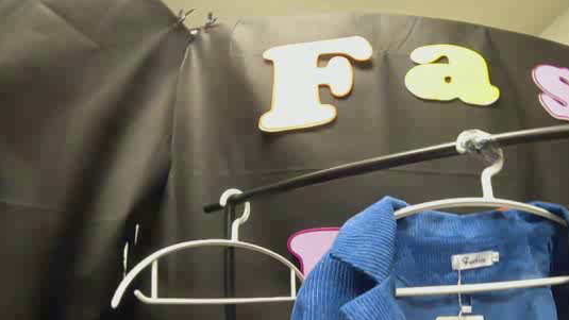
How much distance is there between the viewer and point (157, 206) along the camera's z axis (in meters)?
0.722

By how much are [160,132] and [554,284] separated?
2.634 ft

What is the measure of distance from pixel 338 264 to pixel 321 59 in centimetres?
70.3

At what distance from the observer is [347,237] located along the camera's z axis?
250 millimetres

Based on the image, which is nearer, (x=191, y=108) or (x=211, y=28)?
(x=191, y=108)

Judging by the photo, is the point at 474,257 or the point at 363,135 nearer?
the point at 474,257

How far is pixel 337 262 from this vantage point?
0.843 ft

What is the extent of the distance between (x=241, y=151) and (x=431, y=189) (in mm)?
413

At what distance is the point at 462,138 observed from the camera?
1.099ft

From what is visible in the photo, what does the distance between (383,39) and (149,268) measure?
0.840 meters

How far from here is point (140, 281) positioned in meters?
0.653

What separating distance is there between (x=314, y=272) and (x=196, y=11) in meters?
1.021

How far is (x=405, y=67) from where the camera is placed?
788 mm

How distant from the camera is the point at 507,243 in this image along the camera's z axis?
28.4cm

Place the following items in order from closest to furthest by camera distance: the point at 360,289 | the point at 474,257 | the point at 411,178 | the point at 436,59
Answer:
1. the point at 360,289
2. the point at 474,257
3. the point at 411,178
4. the point at 436,59

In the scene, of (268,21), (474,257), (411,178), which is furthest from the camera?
(268,21)

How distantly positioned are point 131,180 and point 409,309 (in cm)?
61.0

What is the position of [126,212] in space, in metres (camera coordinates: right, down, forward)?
(-0.328, 0.098, 0.642)

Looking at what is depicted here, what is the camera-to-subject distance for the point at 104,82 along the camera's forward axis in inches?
26.07

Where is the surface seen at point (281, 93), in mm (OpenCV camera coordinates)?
(-12, -183, 802)

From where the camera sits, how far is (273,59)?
2.805 feet

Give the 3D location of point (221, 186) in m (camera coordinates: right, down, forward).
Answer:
(-0.136, 0.060, 0.730)
